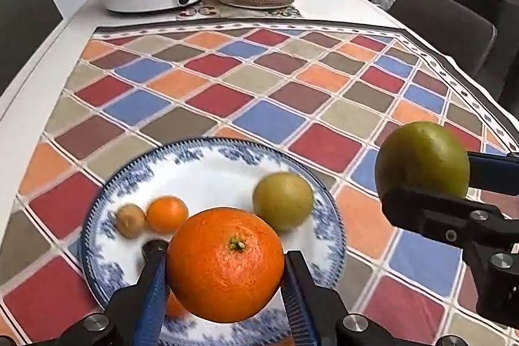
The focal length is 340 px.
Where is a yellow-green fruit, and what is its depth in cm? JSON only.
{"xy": [281, 198], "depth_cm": 25.5}
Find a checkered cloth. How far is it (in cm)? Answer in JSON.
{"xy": [283, 86], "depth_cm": 46.1}
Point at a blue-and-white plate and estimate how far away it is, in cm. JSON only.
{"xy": [206, 165], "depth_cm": 33.1}
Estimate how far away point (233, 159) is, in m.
0.335
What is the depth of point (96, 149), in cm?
36.0
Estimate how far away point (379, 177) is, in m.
0.147
